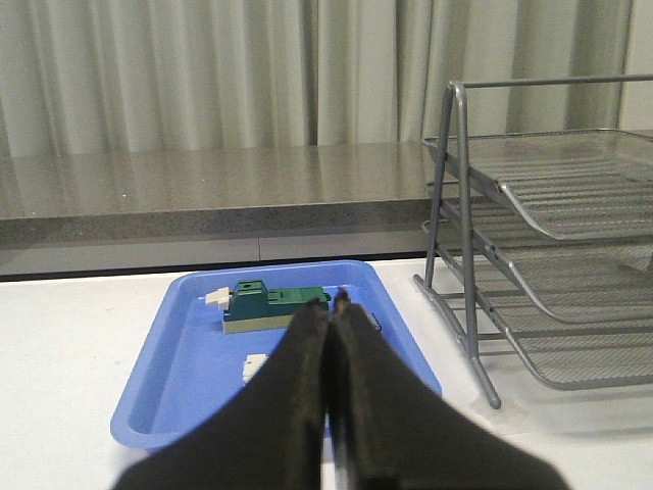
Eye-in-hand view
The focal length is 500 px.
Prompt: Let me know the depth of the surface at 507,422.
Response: 16.4 in, roughly.

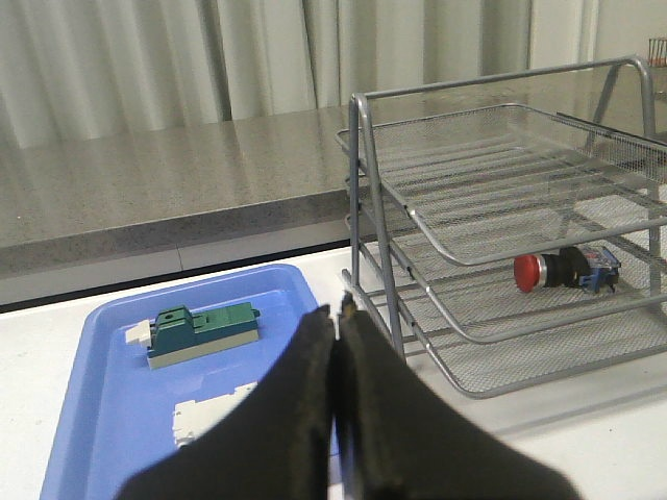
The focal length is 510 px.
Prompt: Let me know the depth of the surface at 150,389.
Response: 20.6 in, roughly.

